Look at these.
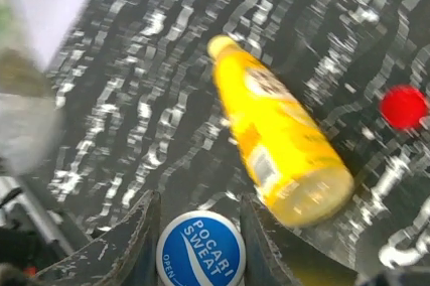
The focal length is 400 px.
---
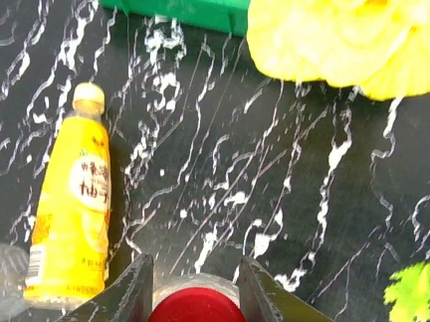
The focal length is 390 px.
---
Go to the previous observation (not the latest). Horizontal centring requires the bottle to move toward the left.
